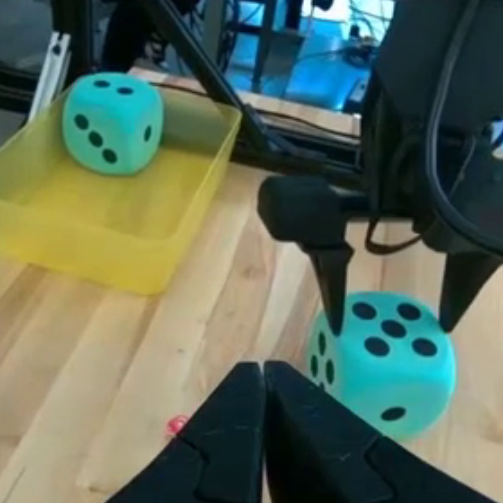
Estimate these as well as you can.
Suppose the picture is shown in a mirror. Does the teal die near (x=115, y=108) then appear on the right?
yes
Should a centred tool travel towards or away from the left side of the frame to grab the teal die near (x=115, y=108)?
towards
